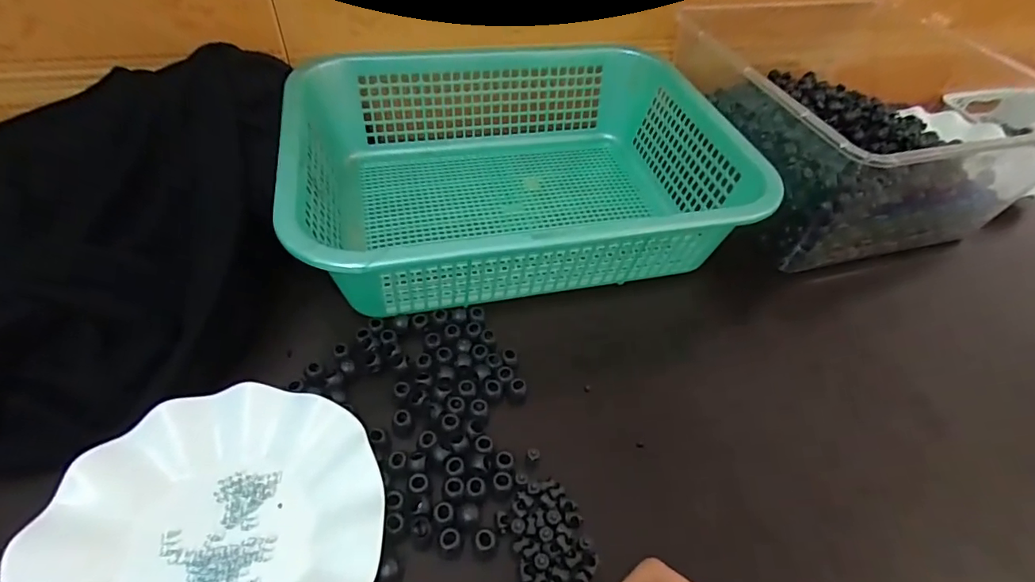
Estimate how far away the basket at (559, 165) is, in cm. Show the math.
Opposite edges: (274, 203), (784, 184)
True span ≈ 48.0 cm
Span in the image = √((784 - 274)² + (203 - 184)²) = 510 px
Focal length ≈ 500 px
Depth = focal length × true span / span in the image = 500 × 48.0 / 510 = 47.1 cm
